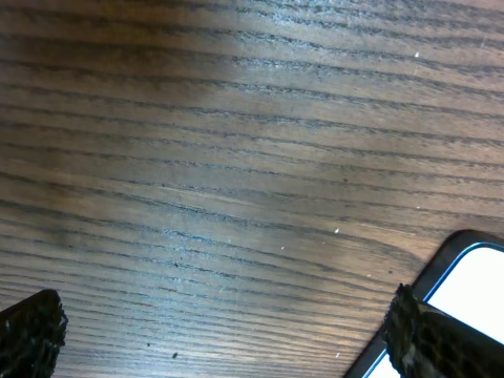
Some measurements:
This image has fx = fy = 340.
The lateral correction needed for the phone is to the right.
